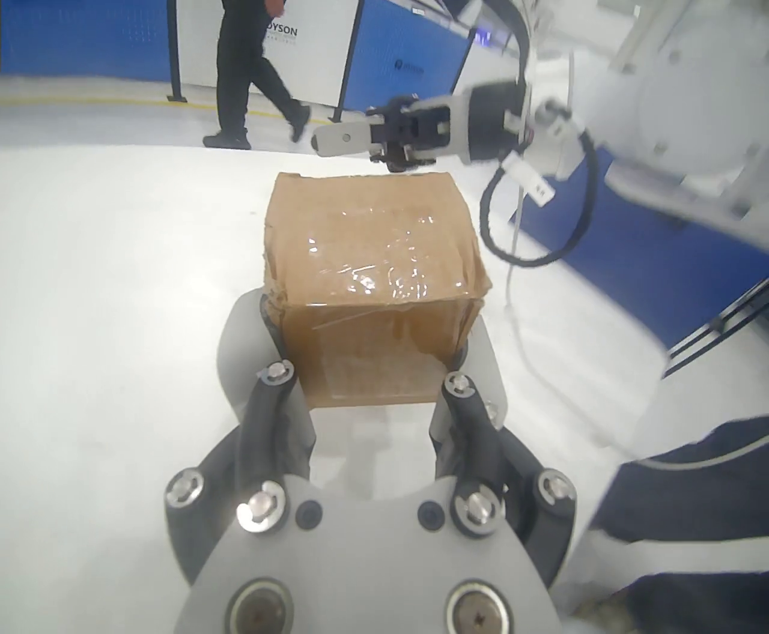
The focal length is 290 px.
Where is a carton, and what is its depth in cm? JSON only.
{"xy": [372, 253], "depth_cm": 9.9}
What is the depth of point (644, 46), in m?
3.54
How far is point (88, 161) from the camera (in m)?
0.31
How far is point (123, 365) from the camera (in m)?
0.18
